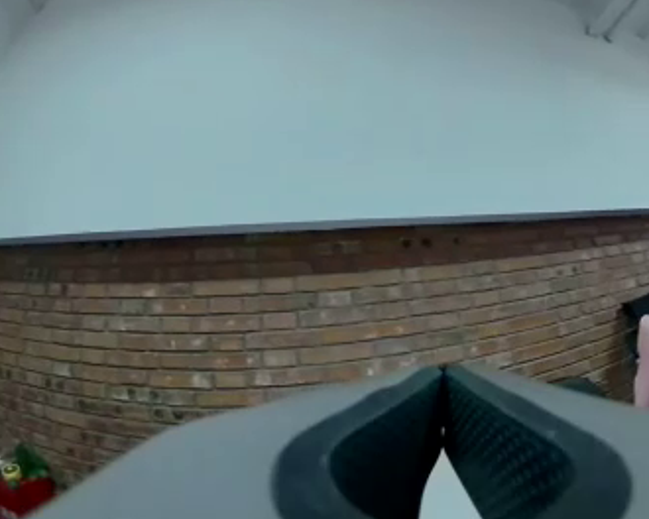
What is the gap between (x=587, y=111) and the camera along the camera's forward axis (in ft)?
3.074

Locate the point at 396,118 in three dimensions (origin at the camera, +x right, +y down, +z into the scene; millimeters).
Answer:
(236, -513, 977)

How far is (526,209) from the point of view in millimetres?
859

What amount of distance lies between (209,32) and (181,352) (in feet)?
4.198

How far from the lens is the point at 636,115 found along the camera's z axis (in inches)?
35.85

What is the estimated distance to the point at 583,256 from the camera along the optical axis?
923 millimetres

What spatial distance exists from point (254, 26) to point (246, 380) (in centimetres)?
139.2

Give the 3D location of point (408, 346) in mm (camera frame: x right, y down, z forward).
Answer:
(260, 295, 939)

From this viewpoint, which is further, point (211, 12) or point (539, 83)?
point (211, 12)

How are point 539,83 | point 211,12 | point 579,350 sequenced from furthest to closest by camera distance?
point 211,12 → point 539,83 → point 579,350

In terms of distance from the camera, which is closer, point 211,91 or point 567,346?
point 567,346

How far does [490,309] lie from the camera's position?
0.931 metres

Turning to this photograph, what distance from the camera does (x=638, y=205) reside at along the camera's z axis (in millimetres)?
805

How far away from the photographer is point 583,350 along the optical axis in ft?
2.760

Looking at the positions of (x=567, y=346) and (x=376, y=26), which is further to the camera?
(x=376, y=26)

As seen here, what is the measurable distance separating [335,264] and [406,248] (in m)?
0.252

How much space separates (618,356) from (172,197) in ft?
5.917

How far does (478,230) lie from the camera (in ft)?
3.277

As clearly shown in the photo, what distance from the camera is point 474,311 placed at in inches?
36.87

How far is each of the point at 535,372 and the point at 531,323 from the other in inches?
7.38

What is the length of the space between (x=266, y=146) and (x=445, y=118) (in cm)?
65.9

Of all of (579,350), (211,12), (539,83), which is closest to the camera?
(579,350)

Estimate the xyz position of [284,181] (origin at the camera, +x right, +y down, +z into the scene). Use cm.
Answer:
(-13.4, -24.2, 95.1)
